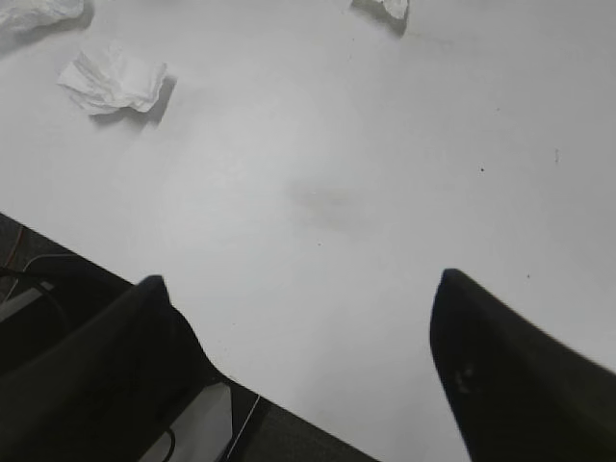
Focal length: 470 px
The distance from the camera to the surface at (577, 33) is 34.2 cm.
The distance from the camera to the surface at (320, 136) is 33.8 cm.
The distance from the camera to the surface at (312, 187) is 33.4 cm.
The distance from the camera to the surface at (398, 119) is 33.8 cm.
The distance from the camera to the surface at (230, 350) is 32.2 cm.
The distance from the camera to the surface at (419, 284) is 32.7 cm.
